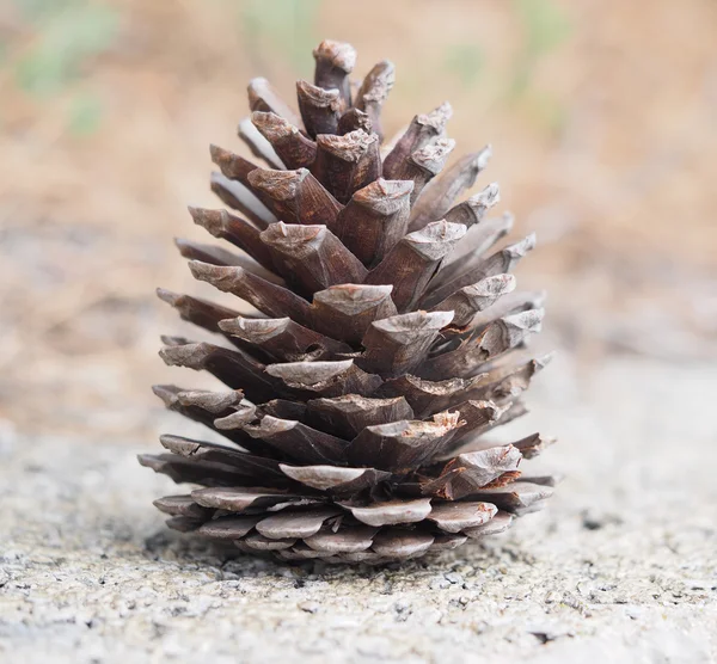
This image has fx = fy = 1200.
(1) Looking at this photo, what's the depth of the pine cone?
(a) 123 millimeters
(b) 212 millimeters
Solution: b
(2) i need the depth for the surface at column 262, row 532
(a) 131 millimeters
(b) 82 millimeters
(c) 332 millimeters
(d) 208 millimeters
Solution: d
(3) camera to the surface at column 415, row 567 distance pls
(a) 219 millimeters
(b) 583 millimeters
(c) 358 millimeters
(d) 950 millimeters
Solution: a
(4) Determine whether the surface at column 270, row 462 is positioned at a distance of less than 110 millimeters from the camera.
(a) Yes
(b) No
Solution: b
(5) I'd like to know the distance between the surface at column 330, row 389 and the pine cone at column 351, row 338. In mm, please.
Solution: 10 millimeters
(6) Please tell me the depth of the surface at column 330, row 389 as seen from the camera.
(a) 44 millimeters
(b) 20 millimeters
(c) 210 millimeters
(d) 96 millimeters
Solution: c
